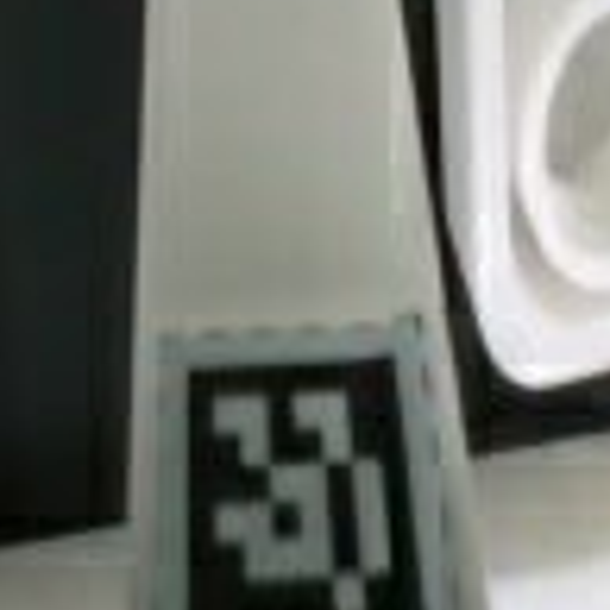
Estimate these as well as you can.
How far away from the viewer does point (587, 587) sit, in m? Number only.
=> 0.201
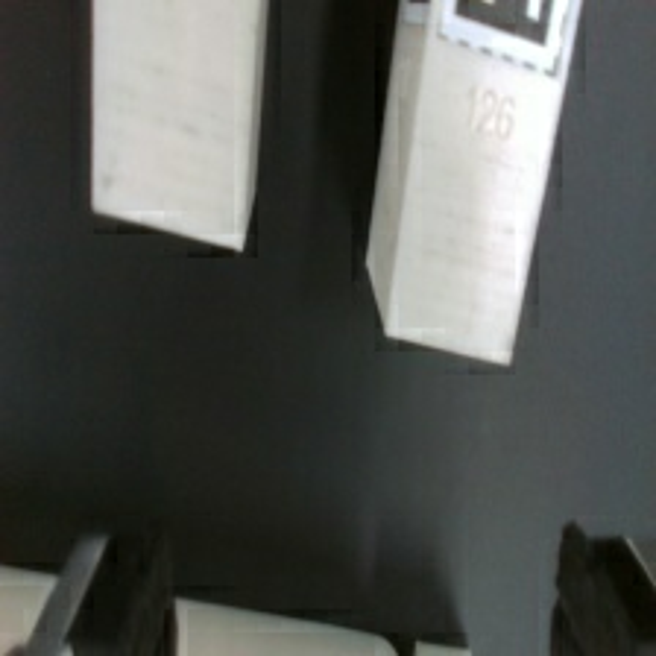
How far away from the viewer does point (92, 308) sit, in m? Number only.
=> 0.130
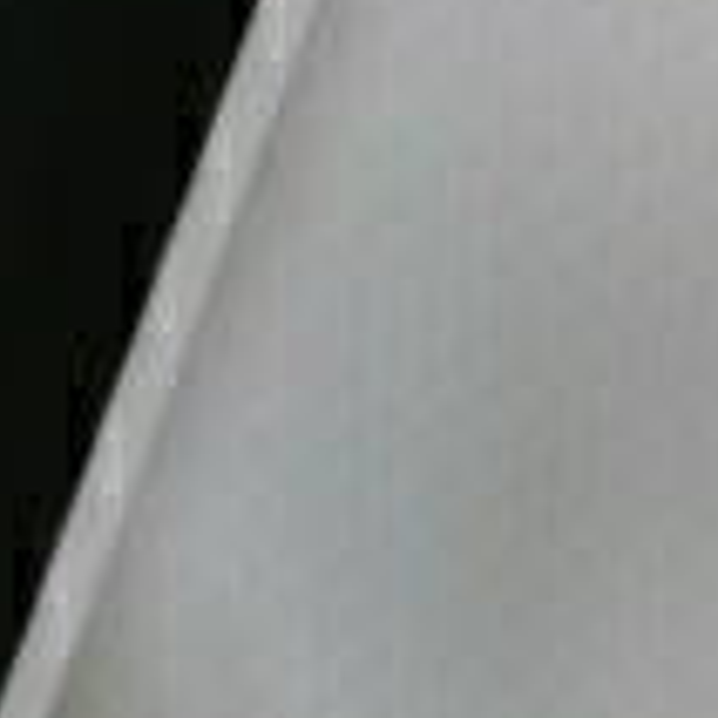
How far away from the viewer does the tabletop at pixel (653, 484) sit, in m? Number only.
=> 0.185
